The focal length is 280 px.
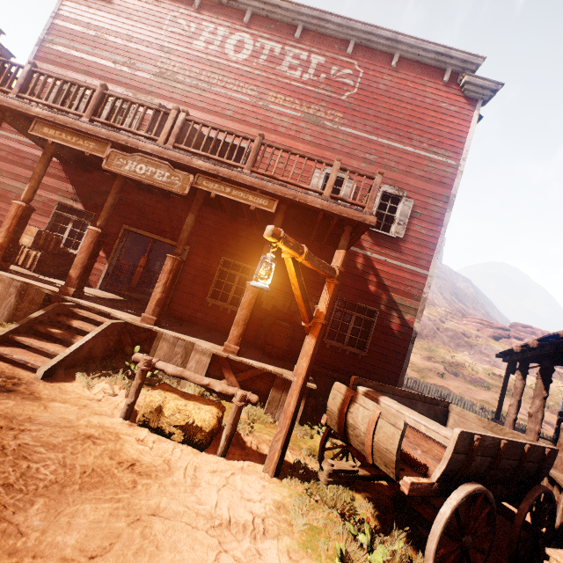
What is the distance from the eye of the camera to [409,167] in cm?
970

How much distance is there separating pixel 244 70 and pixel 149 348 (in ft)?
33.1

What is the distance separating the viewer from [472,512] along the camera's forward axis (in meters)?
3.01

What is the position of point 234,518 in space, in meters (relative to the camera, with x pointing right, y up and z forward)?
(-0.49, -2.47, 2.93)

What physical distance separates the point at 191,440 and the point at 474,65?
14068mm

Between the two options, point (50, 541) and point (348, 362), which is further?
point (348, 362)

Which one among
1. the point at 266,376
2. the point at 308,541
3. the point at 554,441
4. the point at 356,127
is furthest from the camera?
the point at 554,441

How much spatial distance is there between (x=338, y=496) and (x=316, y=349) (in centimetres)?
193

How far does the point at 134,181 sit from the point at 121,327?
5359 millimetres

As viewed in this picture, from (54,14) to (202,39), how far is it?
569 centimetres

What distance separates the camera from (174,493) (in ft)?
9.87

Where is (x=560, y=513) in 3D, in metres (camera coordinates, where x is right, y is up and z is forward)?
(4.84, -4.02, 4.88)

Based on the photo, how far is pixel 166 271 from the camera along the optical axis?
649 centimetres

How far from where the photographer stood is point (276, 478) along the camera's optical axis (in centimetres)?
389

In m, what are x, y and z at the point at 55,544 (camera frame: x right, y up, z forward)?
(-1.69, -1.97, 2.11)

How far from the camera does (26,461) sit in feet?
9.09

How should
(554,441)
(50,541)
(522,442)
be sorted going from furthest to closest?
(554,441)
(522,442)
(50,541)

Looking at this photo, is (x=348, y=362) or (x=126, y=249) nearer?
(x=348, y=362)

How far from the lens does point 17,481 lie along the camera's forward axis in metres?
2.51

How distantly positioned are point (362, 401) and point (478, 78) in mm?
12070

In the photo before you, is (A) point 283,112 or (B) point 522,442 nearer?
(B) point 522,442

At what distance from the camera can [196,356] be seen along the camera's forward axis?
6.10 meters

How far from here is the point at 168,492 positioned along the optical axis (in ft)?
9.84
